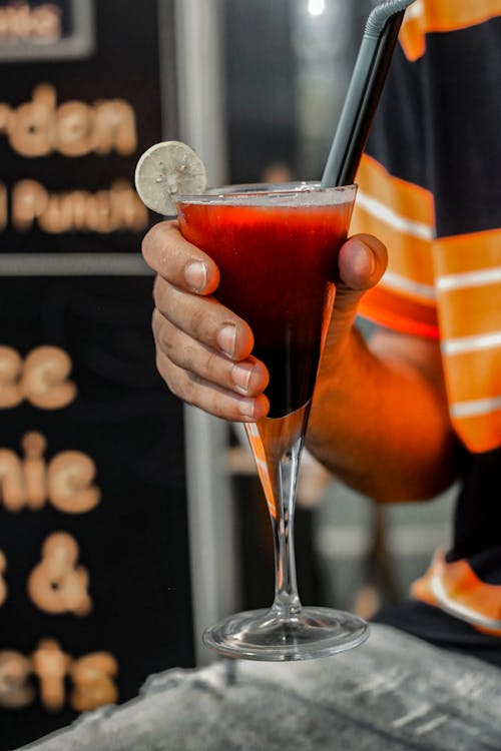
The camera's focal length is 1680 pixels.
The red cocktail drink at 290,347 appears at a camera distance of 72.5cm.
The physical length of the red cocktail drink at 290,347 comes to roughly 20.0cm.
